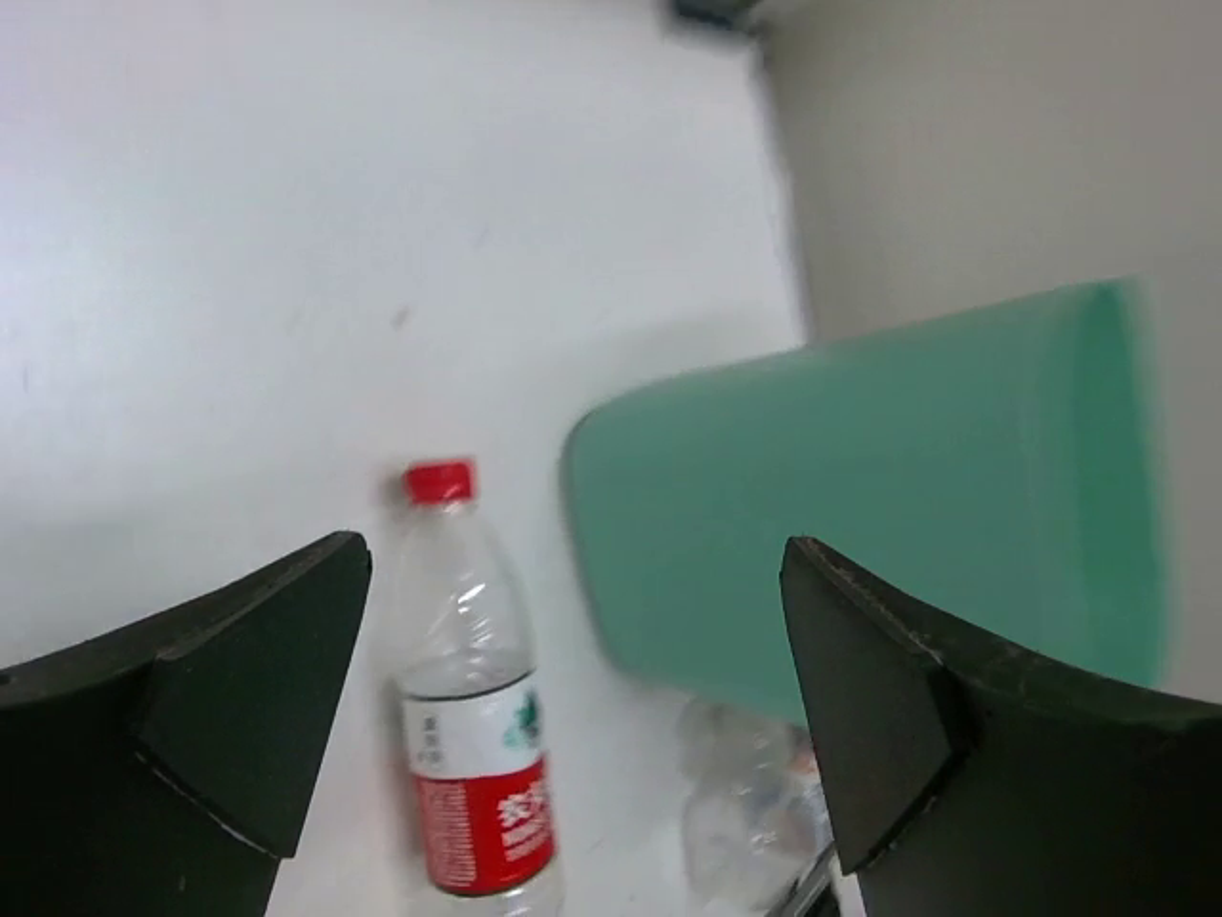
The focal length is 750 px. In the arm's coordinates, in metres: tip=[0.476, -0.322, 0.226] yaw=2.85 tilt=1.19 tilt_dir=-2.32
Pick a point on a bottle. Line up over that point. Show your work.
Bottle: at (464, 673)
Where the gripper would land: (195, 545)
Offset right in the picture ≈ 0.103 m
Offset up in the picture ≈ -0.057 m
Picture right, in the arm's axes = (cos(yaw), sin(yaw)) = (cos(2.85), sin(2.85)) = (-0.958, 0.287)
Picture up, in the arm's axes = (-sin(yaw), cos(yaw)) = (-0.287, -0.958)
Move = offset right · picture right + offset up · picture up = 0.103 · (-0.958, 0.287) + (-0.057) · (-0.287, -0.958) = (-0.082, 0.084) m
Target = tip + move = (0.476, -0.322) + (-0.082, 0.084) = (0.394, -0.238) m
Length of the move = √((-0.082)² + 0.084²) = 0.117 m
Lined up before the move (within 0.02 m)? 0.117 ≥ 0.02, so no
